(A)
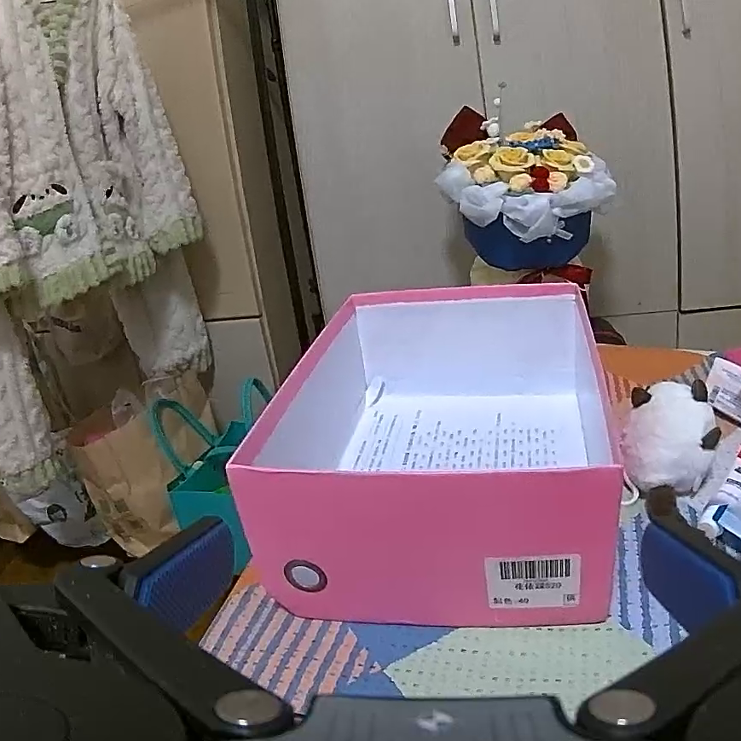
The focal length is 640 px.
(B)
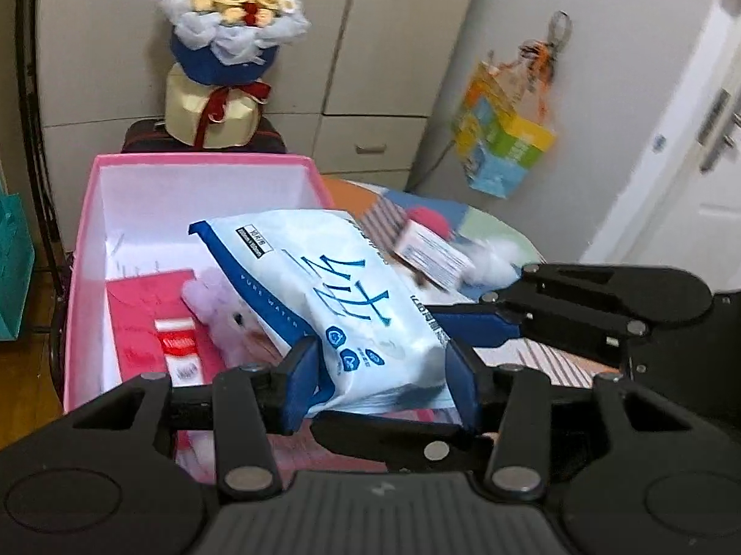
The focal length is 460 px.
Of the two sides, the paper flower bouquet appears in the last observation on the left.
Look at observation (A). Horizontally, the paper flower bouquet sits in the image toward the right.
